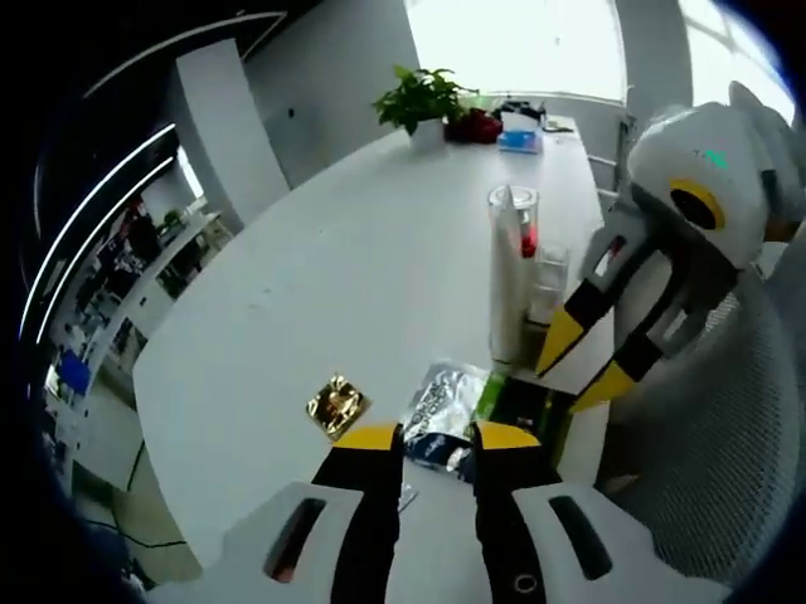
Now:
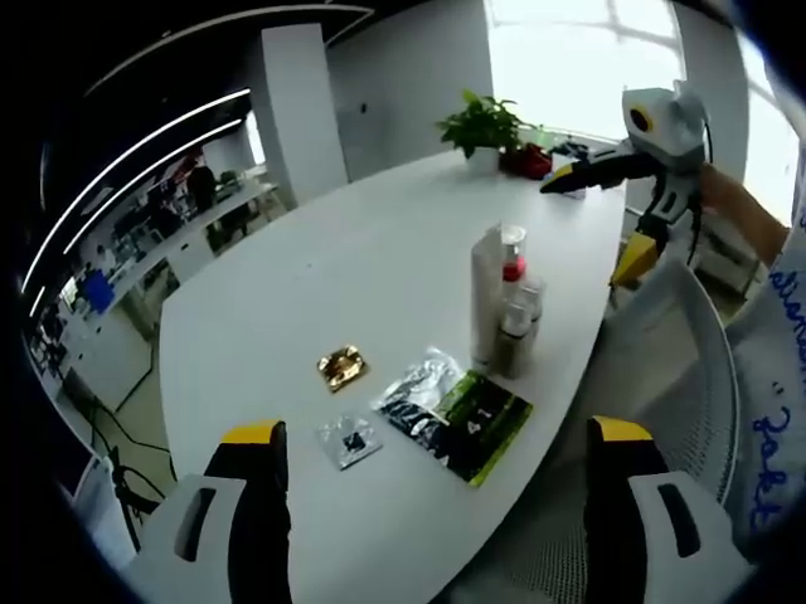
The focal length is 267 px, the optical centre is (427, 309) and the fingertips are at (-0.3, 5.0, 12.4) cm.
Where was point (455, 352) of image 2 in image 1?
[466, 355]
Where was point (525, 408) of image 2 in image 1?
[569, 401]
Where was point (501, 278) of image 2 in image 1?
[521, 254]
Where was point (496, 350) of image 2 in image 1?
[523, 344]
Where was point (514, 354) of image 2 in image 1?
[543, 344]
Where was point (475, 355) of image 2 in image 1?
[497, 355]
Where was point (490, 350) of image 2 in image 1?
[516, 345]
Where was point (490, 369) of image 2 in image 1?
[514, 368]
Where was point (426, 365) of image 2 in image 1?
[437, 380]
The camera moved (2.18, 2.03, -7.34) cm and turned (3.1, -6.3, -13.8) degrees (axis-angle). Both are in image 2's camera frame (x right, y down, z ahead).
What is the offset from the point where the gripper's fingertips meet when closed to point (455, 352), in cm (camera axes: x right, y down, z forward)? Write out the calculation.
Same point in image 1: (466, 355)
Lens distortion: small
Corrected for the turn = (466, 355) rotated by (-3.1, 6.3, 13.8) degrees = (483, 383)
Disparity in y = 383 - 352 = 31 px
Pixels from centre = 383 - 309 = 74 px
Depth = (focal length * move down - pixels from centre * move ahead) / disparity = (267 * 2.03 - 74 * (-7.34)) / 31 = (542.01 - (-543.16)) / 31 = 1085.17 / 31 = 35.0 cm
Right of the camera = (x - centre x) * depth / focal length = (455 - 427) * 35.0 / 267 = 3.7 cm
Down from the camera = (y - centre y) * depth / focal length = (352 - 309) * 35.0 / 267 = 5.6 cm
Offset = (right, down, depth) - fingertips = (3.7, 5.6, 35.0) - (-0.3, 5.0, 12.4) = (4.0, 0.6, 22.6) cm
Between the fingers? no
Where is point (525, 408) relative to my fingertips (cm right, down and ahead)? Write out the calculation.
Same point in image 1: (569, 401)
Lens distortion: too large to triangulate
Depth by eye ≈ 27.6 cm
Right of the camera ≈ 11.2 cm
Down from the camera ≈ 11.3 cm
Offset = (right, down, depth) - fingertips = (11.2, 11.3, 27.6) - (-0.3, 5.0, 12.4) = (11.5, 6.3, 15.2) cm
Between the fingers? no
